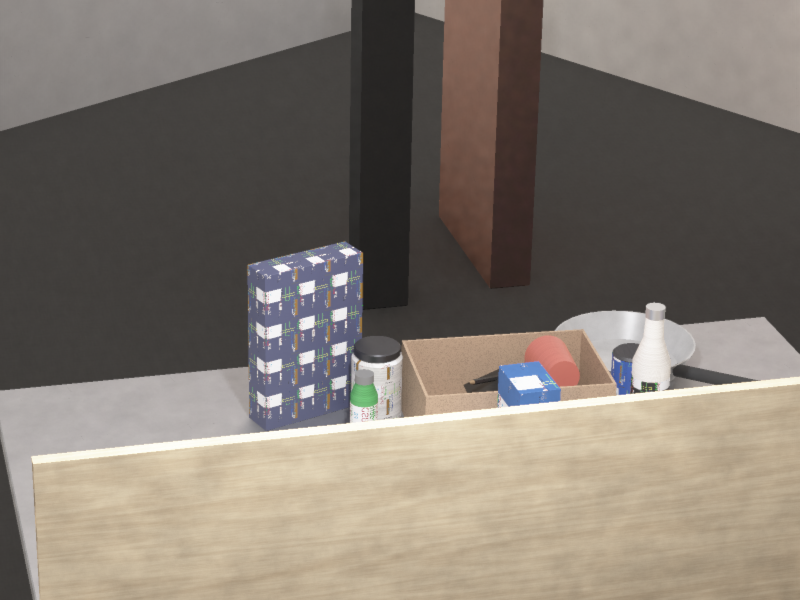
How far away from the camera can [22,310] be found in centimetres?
564.3

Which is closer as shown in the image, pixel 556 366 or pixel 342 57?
pixel 556 366

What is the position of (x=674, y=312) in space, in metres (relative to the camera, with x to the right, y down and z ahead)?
(0.704, 0.032, 5.707)

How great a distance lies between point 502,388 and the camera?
3.368 m

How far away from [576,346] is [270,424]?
515 millimetres

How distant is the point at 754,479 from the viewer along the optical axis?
301.3 centimetres

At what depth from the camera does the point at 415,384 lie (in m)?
3.464

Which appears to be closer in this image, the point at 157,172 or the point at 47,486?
the point at 47,486

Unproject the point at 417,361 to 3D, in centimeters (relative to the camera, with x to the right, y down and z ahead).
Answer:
(2.8, 9.9, 357.7)

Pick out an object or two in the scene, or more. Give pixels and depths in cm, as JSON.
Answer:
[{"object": "bottle", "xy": [363, 398], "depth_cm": 345.0}, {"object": "box", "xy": [303, 333], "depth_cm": 349.7}]

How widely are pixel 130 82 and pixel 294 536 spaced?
174.88 inches

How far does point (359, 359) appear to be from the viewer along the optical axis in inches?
138.24

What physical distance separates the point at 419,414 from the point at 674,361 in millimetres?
551

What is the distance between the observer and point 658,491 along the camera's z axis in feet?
9.779

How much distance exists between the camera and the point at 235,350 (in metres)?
5.457

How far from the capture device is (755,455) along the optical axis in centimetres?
299.7

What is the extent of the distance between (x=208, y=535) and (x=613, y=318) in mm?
1221

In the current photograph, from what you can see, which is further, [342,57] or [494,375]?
[342,57]
